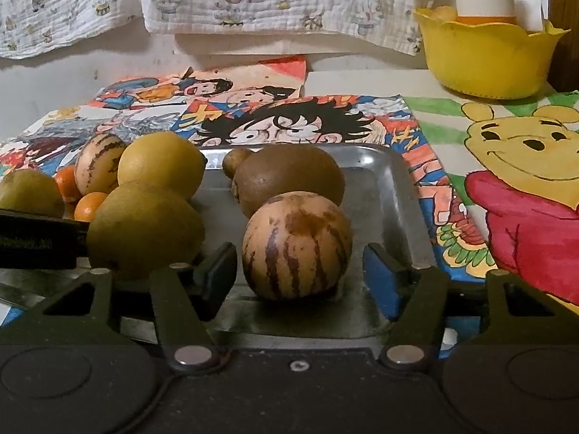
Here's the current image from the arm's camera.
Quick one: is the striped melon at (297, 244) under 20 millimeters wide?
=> No
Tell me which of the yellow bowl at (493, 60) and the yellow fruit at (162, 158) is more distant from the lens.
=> yellow bowl
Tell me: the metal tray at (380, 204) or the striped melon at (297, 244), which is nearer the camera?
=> striped melon
